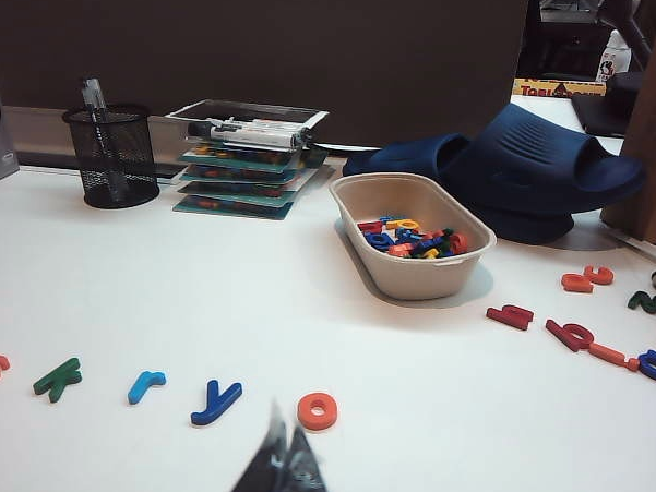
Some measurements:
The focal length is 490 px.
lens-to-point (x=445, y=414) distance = 309 millimeters
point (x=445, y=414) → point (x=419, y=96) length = 482 millimeters
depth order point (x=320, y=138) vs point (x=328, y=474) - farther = Point (x=320, y=138)
